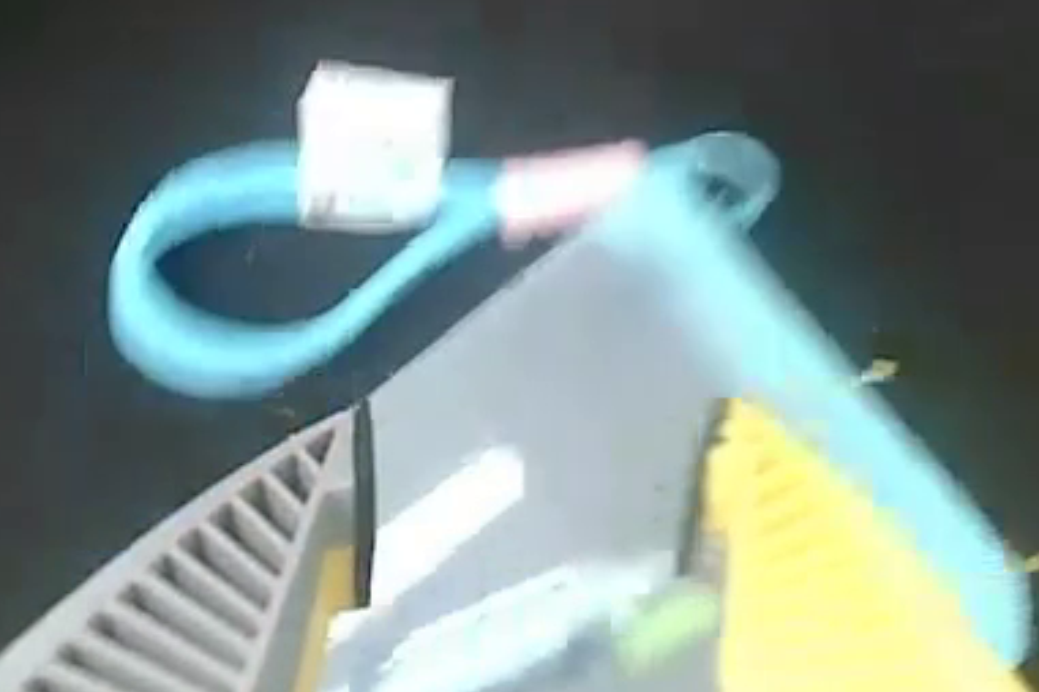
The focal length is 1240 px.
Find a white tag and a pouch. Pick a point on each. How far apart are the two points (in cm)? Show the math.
White tag: pixel (377, 145), depth ≈ 29.6 cm
Pouch: pixel (524, 647), depth ≈ 26.1 cm
Gap across the image ≈ 11.4 cm
Depth gap = 29.6 - 26.1 = 3.5 cm
Total distance = sqrt(gap across the image^2 + depth gap^2) = sqrt(11.4^2 + 3.5^2) = 11.9 cm
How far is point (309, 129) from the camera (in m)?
0.30
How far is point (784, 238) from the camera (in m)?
0.29
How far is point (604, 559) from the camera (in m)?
0.27
